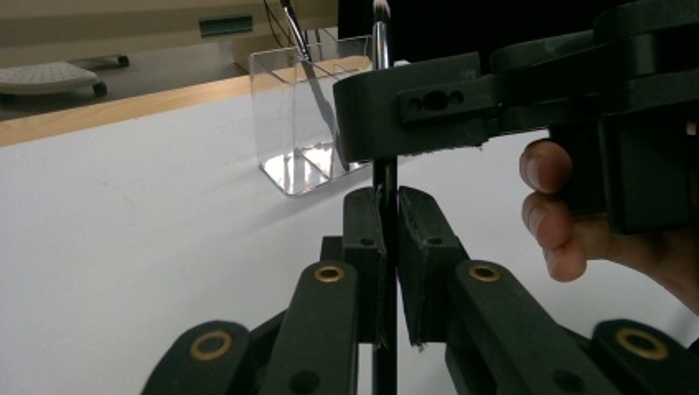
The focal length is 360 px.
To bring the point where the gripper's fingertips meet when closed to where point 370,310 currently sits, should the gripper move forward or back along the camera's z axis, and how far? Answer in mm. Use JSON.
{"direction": "back", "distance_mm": 36}

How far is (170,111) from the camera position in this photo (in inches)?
15.30

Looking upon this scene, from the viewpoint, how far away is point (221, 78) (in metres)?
1.845

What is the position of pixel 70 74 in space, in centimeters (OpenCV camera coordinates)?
(-117.9, -51.8, 149.4)

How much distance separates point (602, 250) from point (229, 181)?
0.269 meters

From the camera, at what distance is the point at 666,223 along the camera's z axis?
9.6 centimetres

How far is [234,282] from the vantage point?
23.4 centimetres

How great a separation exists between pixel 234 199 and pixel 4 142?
0.261 meters

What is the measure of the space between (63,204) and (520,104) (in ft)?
1.049

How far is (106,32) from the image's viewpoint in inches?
46.11

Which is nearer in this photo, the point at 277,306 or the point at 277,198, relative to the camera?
the point at 277,306

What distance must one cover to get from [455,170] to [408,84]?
0.274 m

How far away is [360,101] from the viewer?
3.89 inches

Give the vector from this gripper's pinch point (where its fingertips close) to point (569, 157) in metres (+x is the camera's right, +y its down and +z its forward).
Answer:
(0.061, -0.021, 0.001)

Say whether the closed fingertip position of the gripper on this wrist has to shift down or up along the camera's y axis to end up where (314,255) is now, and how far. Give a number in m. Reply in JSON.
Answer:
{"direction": "down", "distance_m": 0.034}

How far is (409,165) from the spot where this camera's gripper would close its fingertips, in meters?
0.250

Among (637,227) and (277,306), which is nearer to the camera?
(637,227)

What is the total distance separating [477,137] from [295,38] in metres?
0.230

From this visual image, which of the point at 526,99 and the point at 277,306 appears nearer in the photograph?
the point at 526,99

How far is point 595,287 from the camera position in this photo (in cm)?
25.9

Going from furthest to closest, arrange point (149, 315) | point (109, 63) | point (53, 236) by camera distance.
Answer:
point (109, 63) > point (53, 236) > point (149, 315)

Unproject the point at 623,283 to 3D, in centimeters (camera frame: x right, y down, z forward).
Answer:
(20.4, 6.4, 26.4)

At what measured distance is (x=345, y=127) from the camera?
10.3 centimetres

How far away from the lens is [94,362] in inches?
7.39

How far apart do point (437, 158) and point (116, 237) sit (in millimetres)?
290

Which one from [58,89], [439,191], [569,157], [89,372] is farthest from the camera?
[58,89]

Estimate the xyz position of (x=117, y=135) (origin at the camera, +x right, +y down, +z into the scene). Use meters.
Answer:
(-0.226, -0.060, 0.345)
